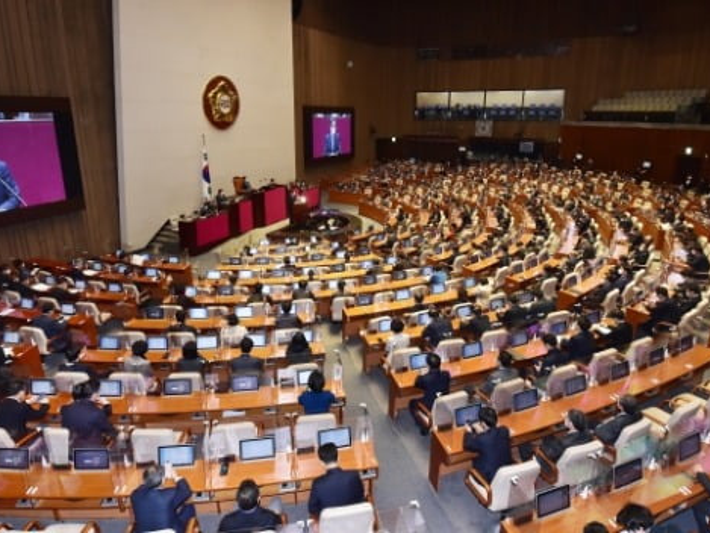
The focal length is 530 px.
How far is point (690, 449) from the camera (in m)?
6.574
